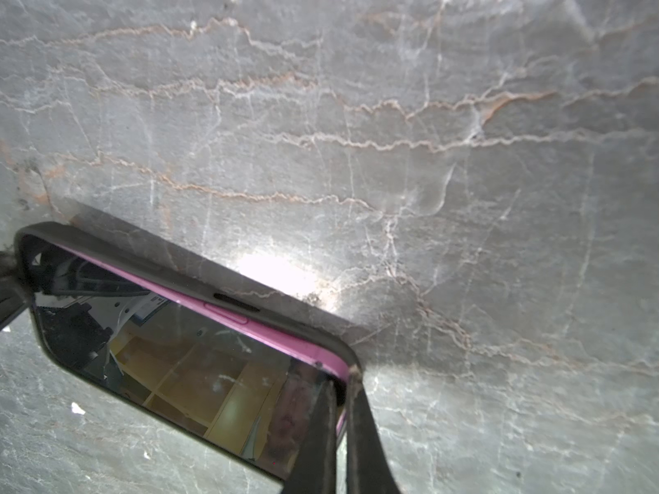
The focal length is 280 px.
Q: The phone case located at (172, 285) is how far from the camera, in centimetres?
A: 10.9 cm
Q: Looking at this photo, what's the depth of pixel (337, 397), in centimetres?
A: 9.5 cm
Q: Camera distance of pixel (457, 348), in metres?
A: 0.094 m
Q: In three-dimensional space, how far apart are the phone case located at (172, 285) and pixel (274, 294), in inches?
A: 1.5 in
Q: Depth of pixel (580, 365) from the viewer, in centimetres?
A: 8.5 cm
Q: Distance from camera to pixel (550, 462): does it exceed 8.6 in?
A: No
